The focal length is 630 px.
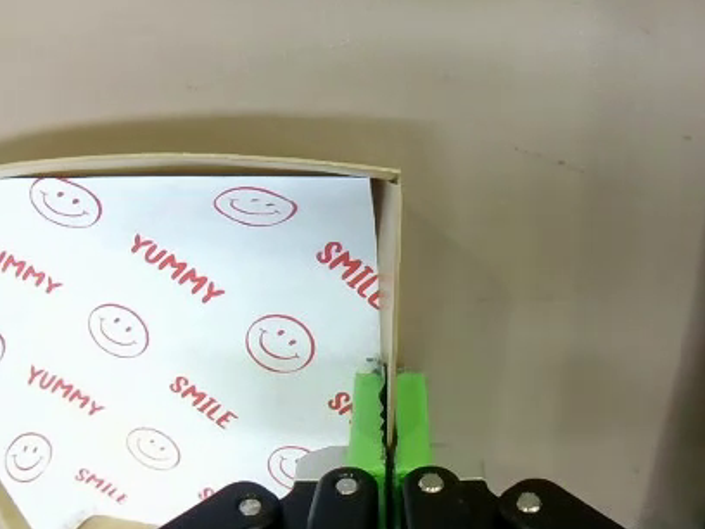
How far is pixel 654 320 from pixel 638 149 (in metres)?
0.045

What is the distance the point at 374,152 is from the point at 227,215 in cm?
3.5

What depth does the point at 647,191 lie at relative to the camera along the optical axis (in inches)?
5.18

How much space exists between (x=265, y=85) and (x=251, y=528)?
0.091 metres

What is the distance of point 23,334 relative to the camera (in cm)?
15.4

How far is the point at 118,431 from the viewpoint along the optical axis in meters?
0.172

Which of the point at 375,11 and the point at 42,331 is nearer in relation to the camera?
the point at 375,11

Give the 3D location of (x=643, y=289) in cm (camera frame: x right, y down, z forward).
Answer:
(7.1, 0.6, 14.1)

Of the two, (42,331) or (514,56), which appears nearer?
(514,56)

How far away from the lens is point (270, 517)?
9.6 centimetres

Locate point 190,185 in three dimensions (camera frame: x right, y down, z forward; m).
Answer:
(-0.035, -0.017, 0.132)

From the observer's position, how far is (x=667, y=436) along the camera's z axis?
0.518 feet

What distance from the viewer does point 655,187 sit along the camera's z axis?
0.131 metres

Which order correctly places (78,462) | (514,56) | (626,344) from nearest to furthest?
(514,56), (626,344), (78,462)

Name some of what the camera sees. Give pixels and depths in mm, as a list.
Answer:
- empty lined box (171, 168): 130 mm
- paper liner (135, 317): 151 mm

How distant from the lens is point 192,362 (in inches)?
6.16

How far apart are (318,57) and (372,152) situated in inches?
0.95

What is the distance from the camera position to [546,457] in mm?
165
